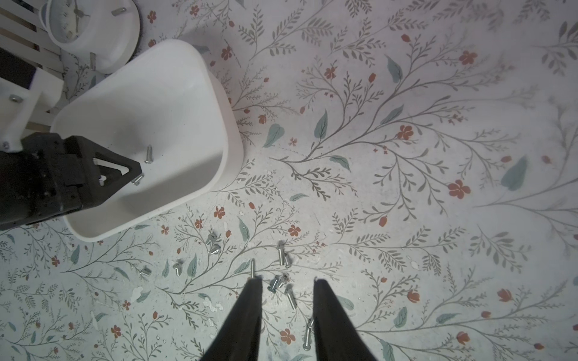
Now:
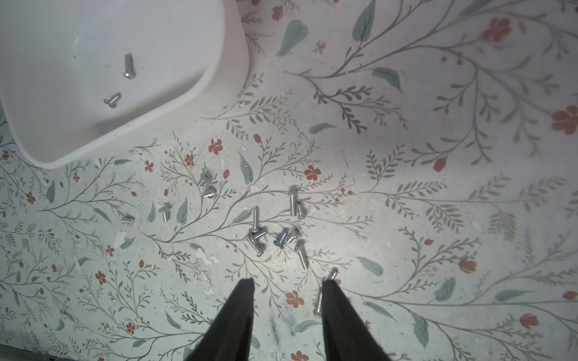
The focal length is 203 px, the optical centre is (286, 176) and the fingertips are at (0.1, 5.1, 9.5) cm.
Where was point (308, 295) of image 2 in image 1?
[298, 331]
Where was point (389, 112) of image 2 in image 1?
[344, 185]
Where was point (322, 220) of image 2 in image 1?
[304, 267]
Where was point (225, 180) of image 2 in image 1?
[227, 238]
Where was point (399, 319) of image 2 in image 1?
[370, 345]
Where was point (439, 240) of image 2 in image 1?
[391, 278]
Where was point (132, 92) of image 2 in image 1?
[153, 172]
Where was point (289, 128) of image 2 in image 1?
[275, 198]
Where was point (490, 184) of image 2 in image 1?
[418, 234]
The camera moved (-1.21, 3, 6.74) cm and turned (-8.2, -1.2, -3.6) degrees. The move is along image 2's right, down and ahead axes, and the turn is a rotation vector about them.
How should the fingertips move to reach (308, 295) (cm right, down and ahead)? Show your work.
Match in image 1: (298, 331)
Lens distortion: small
Without the rotation = (298, 331) rotated by (8.2, 1.2, 3.6) degrees = (293, 290)
Disparity in x = 293 - 308 = -15 px
Pixels from centre = 293 - 286 = 7 px
Depth = (focal length * move right - pixels from centre * move ahead) / disparity = (203 * (-1.21) - 7 * 6.74) / (-15) = (-245.63 - 47.18) / (-15) = -292.81 / (-15) = 19.5 cm
Right of the camera ≈ 2.2 cm
Down from the camera ≈ 10.7 cm
From the fingertips = (right, down, depth) - fingertips = (2.2, 10.7, 19.5) - (0.1, 5.1, 9.5) = (2.1, 5.6, 10.0) cm
Between the fingers? no
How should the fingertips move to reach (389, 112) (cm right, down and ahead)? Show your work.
Match in image 1: (344, 185)
Lens distortion: small, but non-square pixels can throw off triangulation
Depth ≈ 16.8 cm
Right of the camera ≈ 8.5 cm
Down from the camera ≈ -5.0 cm
From the fingertips = (right, down, depth) - fingertips = (8.5, -5.0, 16.8) - (0.1, 5.1, 9.5) = (8.4, -10.1, 7.3) cm
Between the fingers? no
